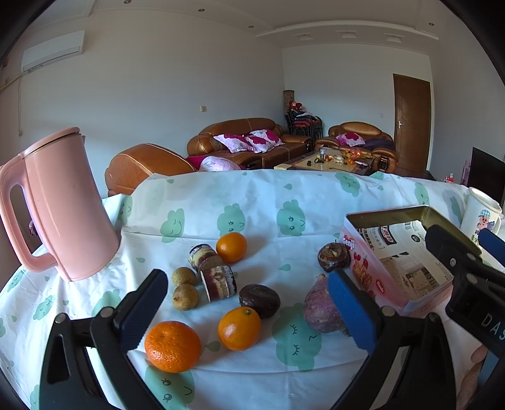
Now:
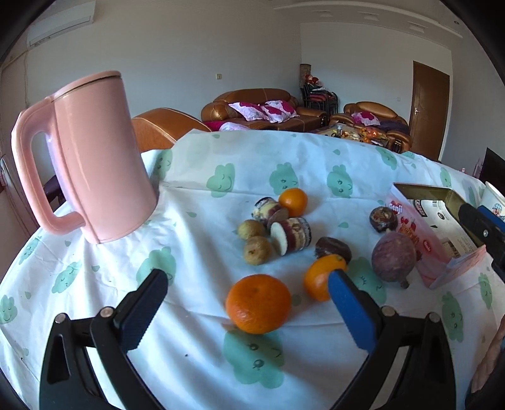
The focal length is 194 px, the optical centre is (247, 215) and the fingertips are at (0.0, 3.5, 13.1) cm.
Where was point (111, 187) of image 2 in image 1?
[75, 234]
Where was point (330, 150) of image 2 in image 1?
[281, 186]
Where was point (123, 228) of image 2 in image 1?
[89, 269]
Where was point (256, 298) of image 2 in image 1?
[163, 341]
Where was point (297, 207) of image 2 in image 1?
[232, 252]
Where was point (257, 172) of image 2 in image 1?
[205, 216]
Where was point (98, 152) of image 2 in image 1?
[62, 204]
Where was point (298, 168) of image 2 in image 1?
[247, 208]
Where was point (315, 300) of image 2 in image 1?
[229, 349]
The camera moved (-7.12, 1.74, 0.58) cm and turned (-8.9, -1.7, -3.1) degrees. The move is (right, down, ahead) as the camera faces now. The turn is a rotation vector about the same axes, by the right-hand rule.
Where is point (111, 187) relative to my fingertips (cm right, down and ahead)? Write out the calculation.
Same point in image 1: (75, 234)
Lens distortion: too large to triangulate
Depth ≈ 19.5 cm
Right of the camera ≈ -16.7 cm
Down from the camera ≈ -3.6 cm
From the fingertips = (right, down, depth) − fingertips = (-16.7, -3.6, 19.5) − (0.0, 3.5, 13.1) = (-16.7, -7.1, 6.4) cm
Between the fingers? no
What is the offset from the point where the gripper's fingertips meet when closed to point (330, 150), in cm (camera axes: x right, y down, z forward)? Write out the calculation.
Same point in image 1: (281, 186)
Lens distortion: too large to triangulate
Depth ≈ 29.1 cm
Right of the camera ≈ 14.0 cm
Down from the camera ≈ -10.9 cm
From the fingertips = (right, down, depth) − fingertips = (14.0, -10.9, 29.1) − (0.0, 3.5, 13.1) = (14.0, -14.4, 16.0) cm
Between the fingers? no
